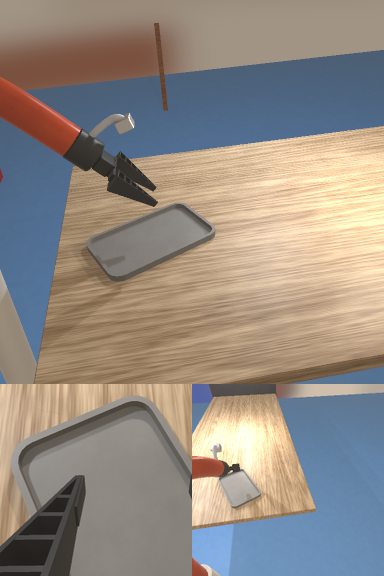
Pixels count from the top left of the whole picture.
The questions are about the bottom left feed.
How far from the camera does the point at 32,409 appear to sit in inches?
11.09

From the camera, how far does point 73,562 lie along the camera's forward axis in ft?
0.779

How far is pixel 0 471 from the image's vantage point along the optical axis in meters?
0.265

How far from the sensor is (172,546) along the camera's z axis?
237 mm

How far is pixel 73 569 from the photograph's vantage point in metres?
0.236

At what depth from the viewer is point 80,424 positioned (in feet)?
0.871

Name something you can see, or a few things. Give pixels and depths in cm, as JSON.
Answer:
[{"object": "tray", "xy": [126, 514], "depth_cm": 24.6}]
